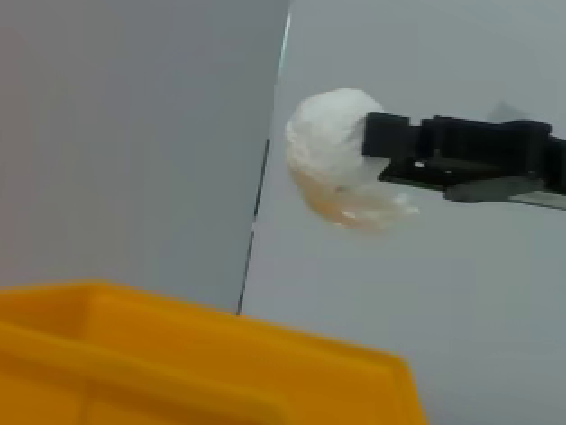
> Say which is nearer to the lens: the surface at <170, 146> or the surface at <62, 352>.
surface at <62, 352>
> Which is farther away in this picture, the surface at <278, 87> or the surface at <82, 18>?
surface at <278, 87>
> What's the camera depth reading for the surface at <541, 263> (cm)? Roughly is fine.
89
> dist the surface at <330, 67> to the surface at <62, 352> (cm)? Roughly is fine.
54
